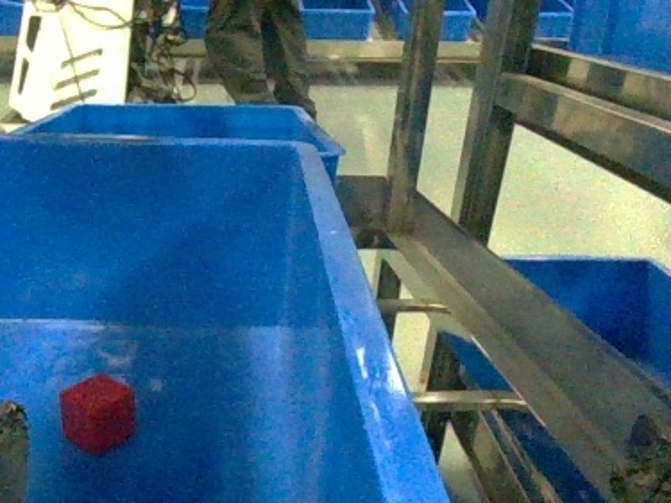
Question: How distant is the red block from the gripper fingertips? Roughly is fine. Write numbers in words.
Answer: Thirty-nine centimetres

